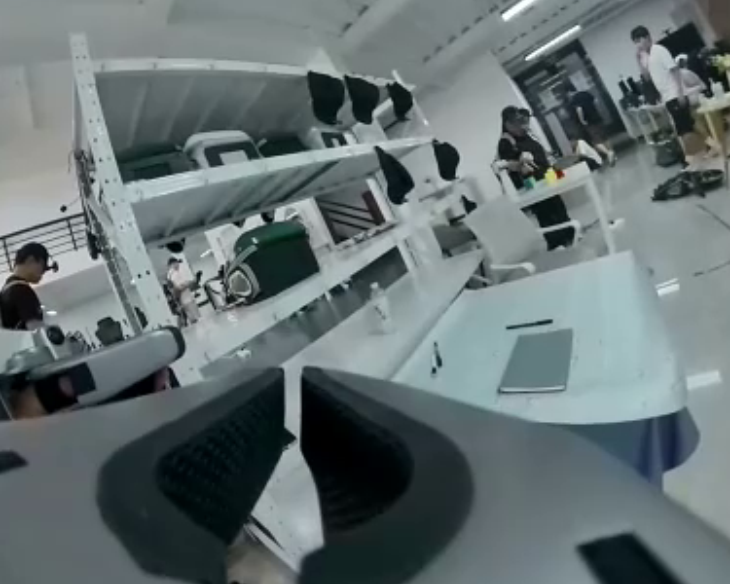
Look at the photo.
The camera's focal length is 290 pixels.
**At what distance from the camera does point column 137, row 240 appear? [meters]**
0.519 m, roughly.

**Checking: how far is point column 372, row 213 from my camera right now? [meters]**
Its depth is about 4.889 m.

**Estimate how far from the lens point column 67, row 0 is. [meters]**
0.520 m, roughly.

